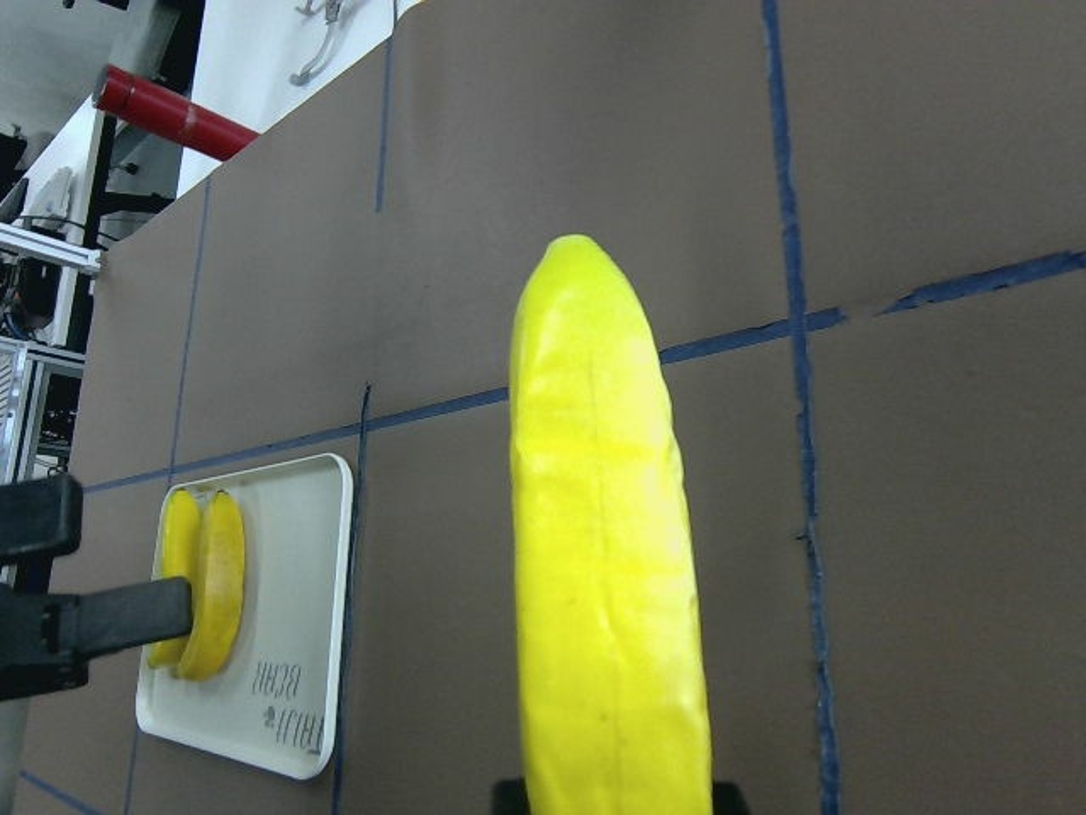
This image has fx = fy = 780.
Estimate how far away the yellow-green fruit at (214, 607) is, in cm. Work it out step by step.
Physical size ≈ 17.4 cm
Opposite edges: (201, 680), (234, 501)
Size in the image = √((234 − 201)² + (680 − 501)²) = 182 px
Distance = focal length × physical size / size in the image = 780 × 17.4 / 182 = 74.6 cm
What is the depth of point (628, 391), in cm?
14.1
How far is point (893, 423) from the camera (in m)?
0.377
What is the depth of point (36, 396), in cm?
173.5
